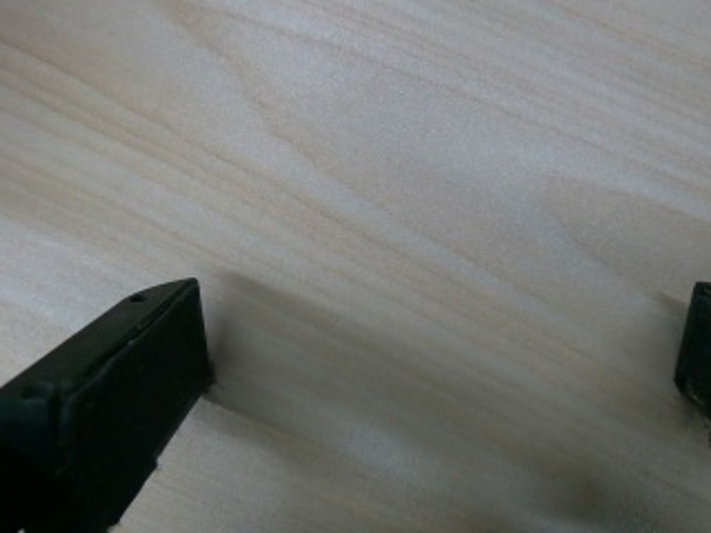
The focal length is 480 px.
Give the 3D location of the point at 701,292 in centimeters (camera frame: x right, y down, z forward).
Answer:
(5.7, 0.4, 7.5)

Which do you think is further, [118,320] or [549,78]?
[549,78]

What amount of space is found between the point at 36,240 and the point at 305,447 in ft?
0.229

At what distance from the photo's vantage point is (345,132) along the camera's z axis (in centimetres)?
10.0

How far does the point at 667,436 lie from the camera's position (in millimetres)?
91

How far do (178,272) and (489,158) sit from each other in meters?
0.068

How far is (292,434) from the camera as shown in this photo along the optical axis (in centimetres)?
9.8

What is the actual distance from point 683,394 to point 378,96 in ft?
0.281

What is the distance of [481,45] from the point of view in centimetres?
9.8

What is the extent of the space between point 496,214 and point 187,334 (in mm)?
62

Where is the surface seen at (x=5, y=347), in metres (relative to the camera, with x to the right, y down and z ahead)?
(-0.071, 0.017, 0.105)

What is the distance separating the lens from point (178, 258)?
4.01 inches

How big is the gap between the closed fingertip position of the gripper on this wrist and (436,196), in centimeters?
2.5

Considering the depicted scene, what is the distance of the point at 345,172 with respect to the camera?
0.099 m

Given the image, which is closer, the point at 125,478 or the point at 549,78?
the point at 125,478

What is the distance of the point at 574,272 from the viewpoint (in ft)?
0.308

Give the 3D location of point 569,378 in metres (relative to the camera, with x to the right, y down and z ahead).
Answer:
(0.043, 0.022, 0.093)

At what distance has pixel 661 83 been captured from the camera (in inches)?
3.68

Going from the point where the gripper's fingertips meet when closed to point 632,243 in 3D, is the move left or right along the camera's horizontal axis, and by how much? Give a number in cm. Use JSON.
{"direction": "right", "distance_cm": 3.7}

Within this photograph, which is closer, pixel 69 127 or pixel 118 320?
pixel 118 320

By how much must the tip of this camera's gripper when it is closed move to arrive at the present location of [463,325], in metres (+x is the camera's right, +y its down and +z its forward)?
(0.003, 0.005, -0.015)

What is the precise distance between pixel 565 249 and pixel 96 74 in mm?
103

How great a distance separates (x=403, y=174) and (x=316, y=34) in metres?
0.035

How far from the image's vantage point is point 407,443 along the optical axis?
0.096 m

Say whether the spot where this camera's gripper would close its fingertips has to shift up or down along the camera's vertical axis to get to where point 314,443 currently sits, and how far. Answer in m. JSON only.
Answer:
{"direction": "down", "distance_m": 0.029}
